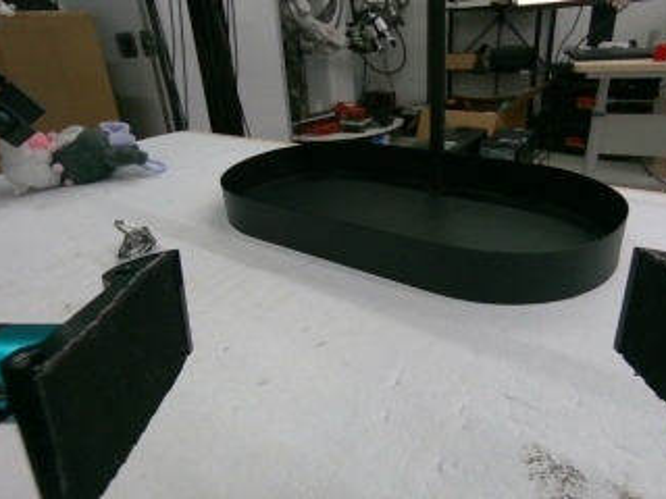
Which object lies further away from the lens, the spot at (x=535, y=175) or the spot at (x=662, y=92)?
The spot at (x=662, y=92).
Please tell me the depth of the spot at (x=644, y=32) as seen from the camera. I need it in millimetres.
Approx. 2425 mm.
Along the viewing direction, how far away is the spot at (x=660, y=468) in millimetres?
Approx. 136 mm.
Tell which is farther away: the spot at (x=205, y=28) or the spot at (x=294, y=186).
The spot at (x=205, y=28).
I want to know how far the spot at (x=75, y=181) is from the camera. I need it in millimetres.
Approx. 473 mm.
